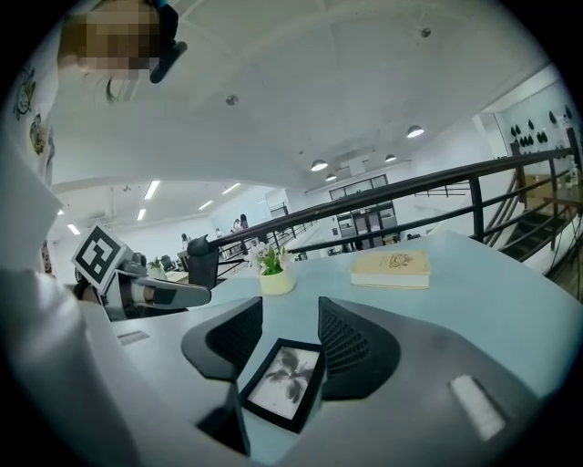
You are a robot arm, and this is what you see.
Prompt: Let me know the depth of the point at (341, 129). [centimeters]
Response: 341.1 cm

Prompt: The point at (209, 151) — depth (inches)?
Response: 82.7 in

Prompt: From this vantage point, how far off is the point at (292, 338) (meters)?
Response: 0.250 m

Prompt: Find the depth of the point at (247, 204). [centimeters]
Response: 567.9 cm

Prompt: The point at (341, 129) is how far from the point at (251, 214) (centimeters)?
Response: 447.3 cm

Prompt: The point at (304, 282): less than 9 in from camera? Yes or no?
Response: no

